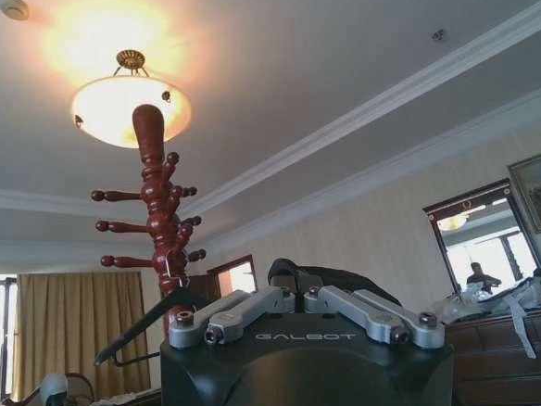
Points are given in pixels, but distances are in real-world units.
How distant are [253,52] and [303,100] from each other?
67.6 centimetres

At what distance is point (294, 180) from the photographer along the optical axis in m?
3.767

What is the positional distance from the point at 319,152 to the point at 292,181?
60.9 cm

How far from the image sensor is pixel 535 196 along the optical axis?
2.904 m

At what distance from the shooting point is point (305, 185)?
13.071ft

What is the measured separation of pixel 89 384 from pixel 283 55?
422.3cm

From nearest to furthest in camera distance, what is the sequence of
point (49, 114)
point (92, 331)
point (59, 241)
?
point (49, 114) → point (59, 241) → point (92, 331)

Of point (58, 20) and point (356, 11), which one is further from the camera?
point (356, 11)

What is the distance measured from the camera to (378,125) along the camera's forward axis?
2.986m

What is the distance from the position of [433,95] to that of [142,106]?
2.359m

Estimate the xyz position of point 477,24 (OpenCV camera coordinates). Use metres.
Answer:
(1.307, -1.127, 2.234)

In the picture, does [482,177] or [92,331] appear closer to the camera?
[482,177]

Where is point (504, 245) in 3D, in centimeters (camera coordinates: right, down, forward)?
(196.1, 35.4, 299.2)

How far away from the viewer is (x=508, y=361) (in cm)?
252.5

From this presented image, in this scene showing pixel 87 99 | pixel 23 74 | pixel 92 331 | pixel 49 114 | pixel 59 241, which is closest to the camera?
pixel 87 99

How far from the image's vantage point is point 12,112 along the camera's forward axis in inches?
85.05

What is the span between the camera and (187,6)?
171.2cm

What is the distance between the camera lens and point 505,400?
251.1 cm

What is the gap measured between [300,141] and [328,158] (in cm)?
34.6

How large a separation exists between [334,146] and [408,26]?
124.8 centimetres

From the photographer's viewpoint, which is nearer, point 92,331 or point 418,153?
point 418,153

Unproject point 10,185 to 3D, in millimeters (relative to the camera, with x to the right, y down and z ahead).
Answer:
(-2126, -141, 2966)

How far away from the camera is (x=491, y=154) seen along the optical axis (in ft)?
10.392
